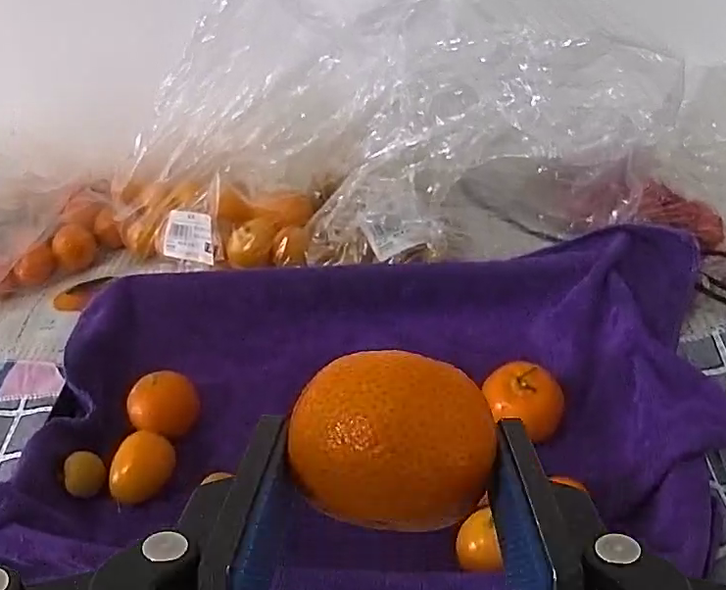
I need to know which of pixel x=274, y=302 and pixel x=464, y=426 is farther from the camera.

Pixel x=274, y=302

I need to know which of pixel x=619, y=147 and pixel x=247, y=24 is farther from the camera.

Pixel x=247, y=24

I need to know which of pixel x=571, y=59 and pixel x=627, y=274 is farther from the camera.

Pixel x=627, y=274

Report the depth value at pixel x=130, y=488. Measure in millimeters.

Around 281 millimeters

